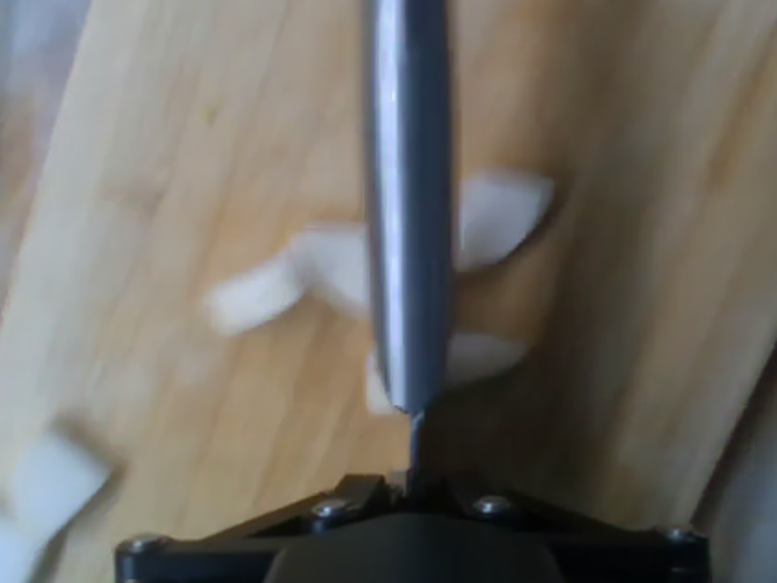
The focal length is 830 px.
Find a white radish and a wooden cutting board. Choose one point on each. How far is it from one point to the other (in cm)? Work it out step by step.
White radish: at (58, 476), depth: about 27.6 cm
Wooden cutting board: at (666, 86), depth: about 25.5 cm
Offset in the image plane: about 23.0 cm
Depth offset = 27.6 - 25.5 = 2.1 cm
Straight-line distance = sqrt(offset in the image plane^2 + depth offset^2) = sqrt(23.0^2 + 2.1^2) = 23.1 cm
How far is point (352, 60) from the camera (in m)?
0.258
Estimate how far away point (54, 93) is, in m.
0.280
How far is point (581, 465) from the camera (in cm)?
27.5
